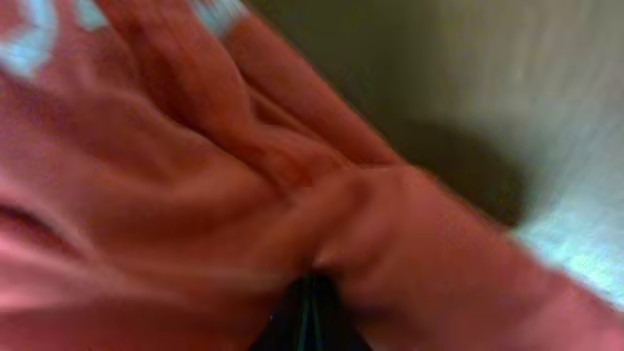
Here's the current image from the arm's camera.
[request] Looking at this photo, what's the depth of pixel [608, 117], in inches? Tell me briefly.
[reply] From where the picture was taken, pixel [608, 117] is about 2.9 inches away.
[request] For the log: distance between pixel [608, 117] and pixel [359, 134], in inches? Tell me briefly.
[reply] The estimated distance from pixel [359, 134] to pixel [608, 117] is 2.3 inches.
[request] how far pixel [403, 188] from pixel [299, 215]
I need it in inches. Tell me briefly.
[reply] Pixel [403, 188] and pixel [299, 215] are 1.2 inches apart.
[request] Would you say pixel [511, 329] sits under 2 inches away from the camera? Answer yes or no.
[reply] no
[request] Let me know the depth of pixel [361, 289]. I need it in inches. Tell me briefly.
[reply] Along the camera's viewing axis, pixel [361, 289] is 3.6 inches out.
